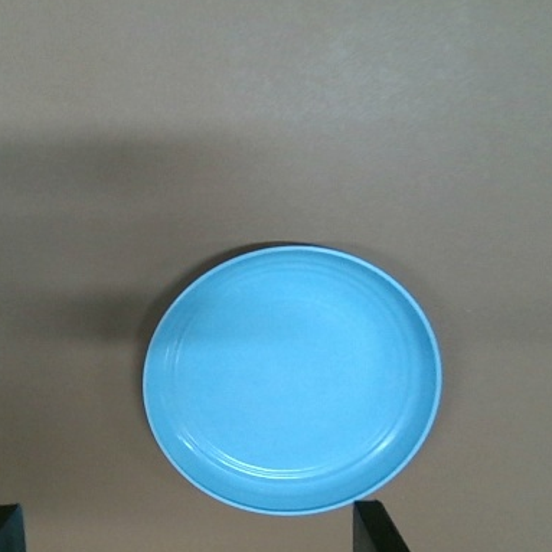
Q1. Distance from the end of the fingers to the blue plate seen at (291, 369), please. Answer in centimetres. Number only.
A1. 22.7

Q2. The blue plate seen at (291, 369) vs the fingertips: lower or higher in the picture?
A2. higher

